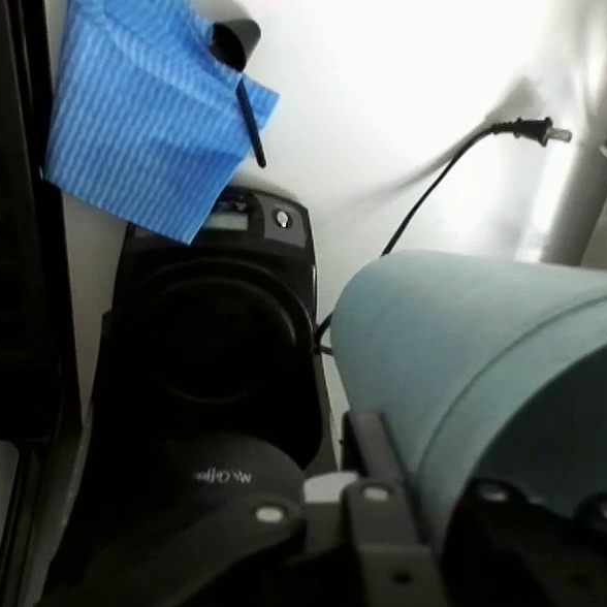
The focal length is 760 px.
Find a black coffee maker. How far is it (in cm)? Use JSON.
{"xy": [213, 341], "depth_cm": 62.6}
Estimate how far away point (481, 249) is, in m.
0.641
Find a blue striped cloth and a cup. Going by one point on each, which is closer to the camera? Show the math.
Blue striped cloth: pixel (157, 113), depth ≈ 54.5 cm
Cup: pixel (475, 331), depth ≈ 14.7 cm
Depths: 14.7 < 54.5
Closer: cup
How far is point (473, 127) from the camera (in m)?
0.575
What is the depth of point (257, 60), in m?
0.538
